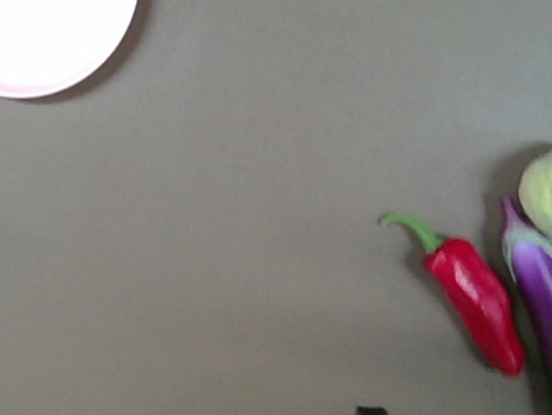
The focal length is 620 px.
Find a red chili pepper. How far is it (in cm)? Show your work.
Pixel: (476, 290)
Edges: (415, 219), (524, 359)
Size in pixels = sqrt((524 - 415)^2 + (359 - 219)^2) = 177 px
Actual size ≈ 15.0 cm
Depth = focal length * actual size / size in pixels = 620 * 15.0 / 177 = 52.5 cm
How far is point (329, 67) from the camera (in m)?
0.509
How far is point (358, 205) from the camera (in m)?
0.526
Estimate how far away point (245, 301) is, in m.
0.542
